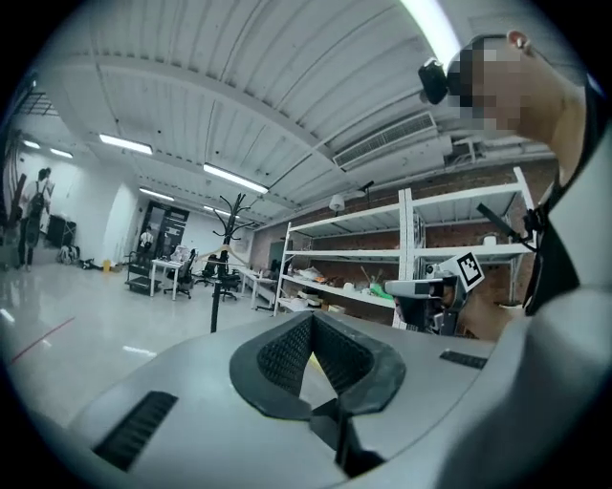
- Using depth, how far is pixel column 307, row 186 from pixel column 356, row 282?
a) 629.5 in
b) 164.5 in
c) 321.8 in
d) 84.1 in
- d)
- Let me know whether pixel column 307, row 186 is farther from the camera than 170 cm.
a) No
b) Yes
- b)
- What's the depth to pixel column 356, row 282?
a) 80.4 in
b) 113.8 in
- a)
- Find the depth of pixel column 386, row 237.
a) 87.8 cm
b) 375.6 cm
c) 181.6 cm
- c)
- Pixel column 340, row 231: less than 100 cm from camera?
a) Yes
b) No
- b)
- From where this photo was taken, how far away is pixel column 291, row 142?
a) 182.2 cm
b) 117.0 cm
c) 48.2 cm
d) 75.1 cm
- a)
